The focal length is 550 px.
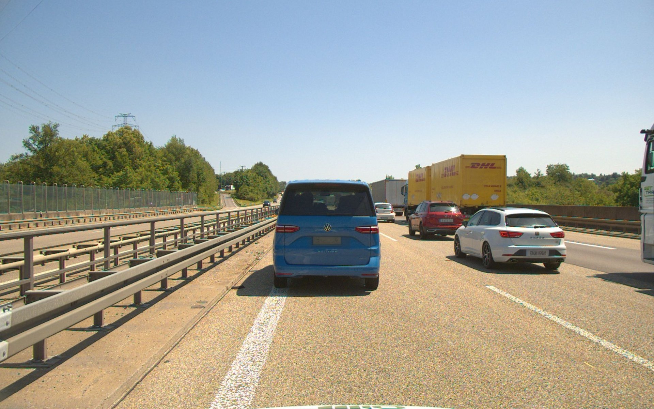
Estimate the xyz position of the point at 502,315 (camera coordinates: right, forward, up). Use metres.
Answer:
(2.32, 7.53, -1.49)

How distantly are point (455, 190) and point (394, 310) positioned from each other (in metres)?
24.2

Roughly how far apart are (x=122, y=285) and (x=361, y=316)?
10.1 ft

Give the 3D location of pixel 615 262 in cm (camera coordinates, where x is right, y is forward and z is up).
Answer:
(759, 1475, -156)

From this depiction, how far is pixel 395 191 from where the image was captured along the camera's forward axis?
61.8 m

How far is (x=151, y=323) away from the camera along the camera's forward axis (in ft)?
21.2

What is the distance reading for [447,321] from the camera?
718 cm

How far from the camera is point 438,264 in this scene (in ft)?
44.9

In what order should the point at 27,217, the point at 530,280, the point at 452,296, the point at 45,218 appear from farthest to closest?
1. the point at 45,218
2. the point at 27,217
3. the point at 530,280
4. the point at 452,296

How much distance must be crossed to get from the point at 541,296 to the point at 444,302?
6.25 feet

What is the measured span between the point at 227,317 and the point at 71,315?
2839 millimetres

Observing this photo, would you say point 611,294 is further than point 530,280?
No

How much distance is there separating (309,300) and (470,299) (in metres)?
2.58

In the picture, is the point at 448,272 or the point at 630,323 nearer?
the point at 630,323

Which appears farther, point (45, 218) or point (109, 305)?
point (45, 218)

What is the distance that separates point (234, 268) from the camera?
11.8 meters

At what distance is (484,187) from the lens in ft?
98.3

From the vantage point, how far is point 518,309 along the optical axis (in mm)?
7934

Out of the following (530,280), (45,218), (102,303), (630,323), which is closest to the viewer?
(102,303)

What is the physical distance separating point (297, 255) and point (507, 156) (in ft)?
76.8

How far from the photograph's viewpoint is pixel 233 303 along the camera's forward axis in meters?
8.21

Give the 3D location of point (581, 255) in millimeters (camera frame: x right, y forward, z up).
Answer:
(7550, 16685, -1568)

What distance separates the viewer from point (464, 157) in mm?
29963
